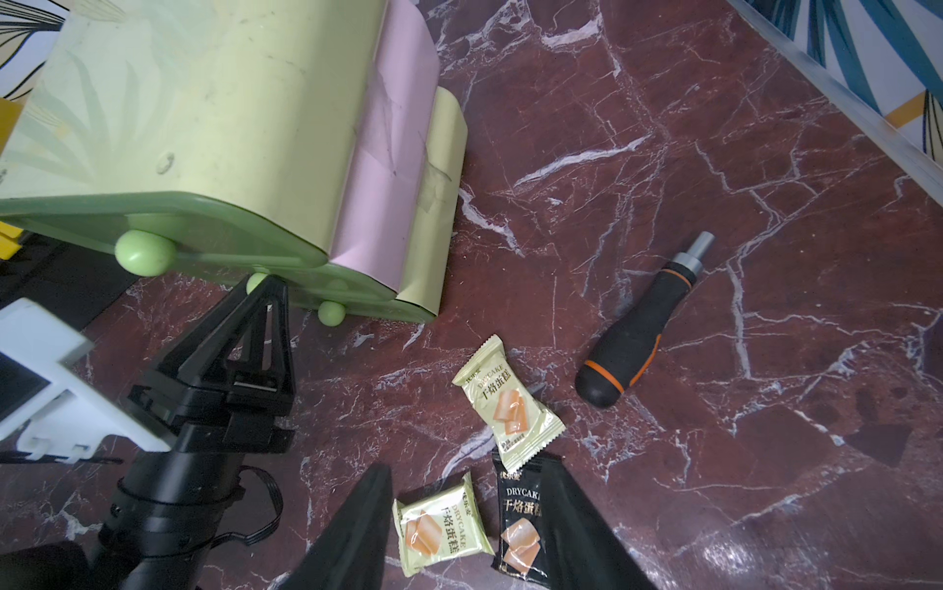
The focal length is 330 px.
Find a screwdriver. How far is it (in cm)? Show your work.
Location: (617, 363)
Endpoints: (586, 400), (713, 241)
Apparent size = √((713 − 586)² + (400 − 241)²) = 203 px
Real size ≈ 15.3 cm
Depth = focal length × real size ÷ apparent size = 330 × 15.3 ÷ 203 = 24.9 cm
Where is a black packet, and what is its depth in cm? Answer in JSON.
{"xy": [518, 486], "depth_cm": 25.2}
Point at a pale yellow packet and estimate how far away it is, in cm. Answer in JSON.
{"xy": [525, 425], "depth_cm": 25.7}
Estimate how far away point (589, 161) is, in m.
0.321
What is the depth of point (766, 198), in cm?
26.5
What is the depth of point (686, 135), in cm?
29.9
